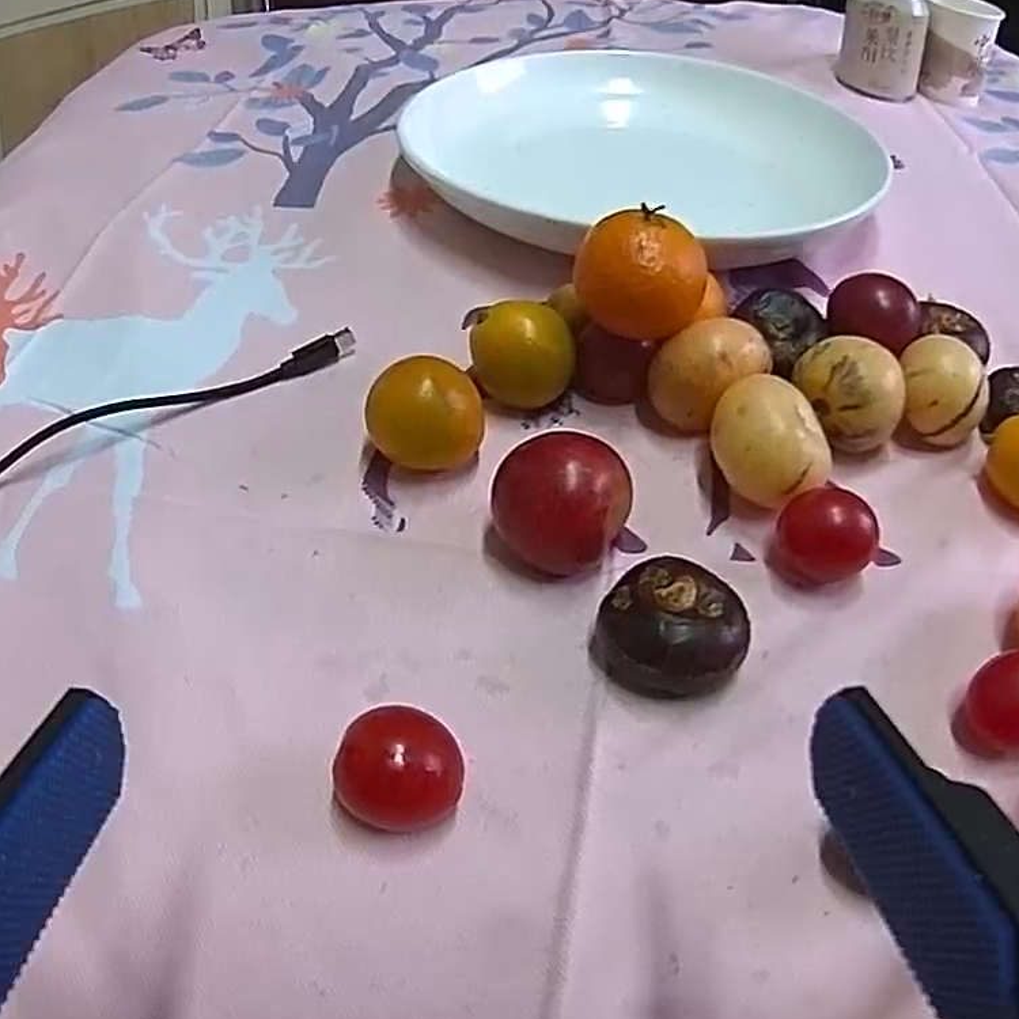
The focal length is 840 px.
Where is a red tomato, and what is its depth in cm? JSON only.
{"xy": [397, 769], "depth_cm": 18.1}
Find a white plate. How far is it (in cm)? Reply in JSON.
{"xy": [533, 144], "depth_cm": 44.5}
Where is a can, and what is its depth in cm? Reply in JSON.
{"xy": [887, 15], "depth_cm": 48.6}
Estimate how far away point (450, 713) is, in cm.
21.5
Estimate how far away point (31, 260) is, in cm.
38.0
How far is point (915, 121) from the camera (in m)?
0.51
